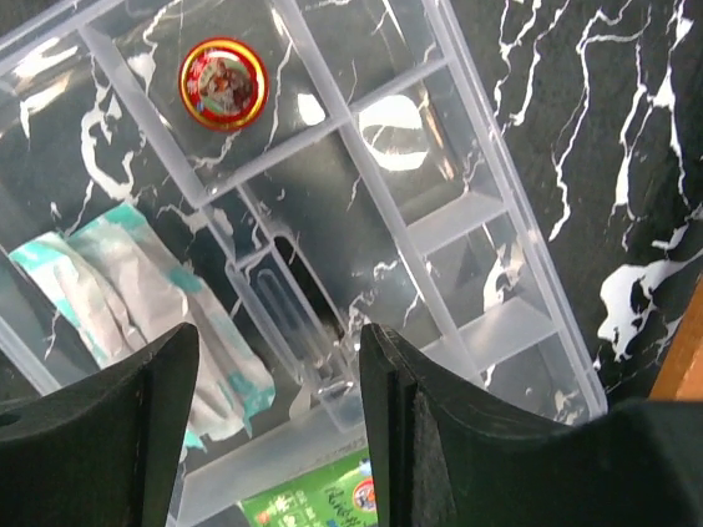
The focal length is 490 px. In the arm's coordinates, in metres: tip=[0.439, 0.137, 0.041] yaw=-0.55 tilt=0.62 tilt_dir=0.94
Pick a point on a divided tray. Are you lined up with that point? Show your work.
Divided tray: at (392, 141)
Spot straight below the gripper: (276, 305)
Error right in the image ≈ 0.038 m
Error up in the image ≈ 0.056 m
Image right, in the arm's axes = (cos(yaw), sin(yaw)) = (cos(-0.55), sin(-0.55)) = (0.853, -0.523)
Image up, in the arm's axes = (-sin(yaw), cos(yaw)) = (0.523, 0.853)
Move = error right · image right + error up · image up = 0.038 · (0.853, -0.523) + 0.056 · (0.523, 0.853) = (0.062, 0.028) m
New position = tip + move = (0.439, 0.137) + (0.062, 0.028) = (0.501, 0.165) m
Distance to move = √(0.062² + 0.028²) = 0.068 m
Lined up (within 0.02 m)? 0.068 ≥ 0.02, so no
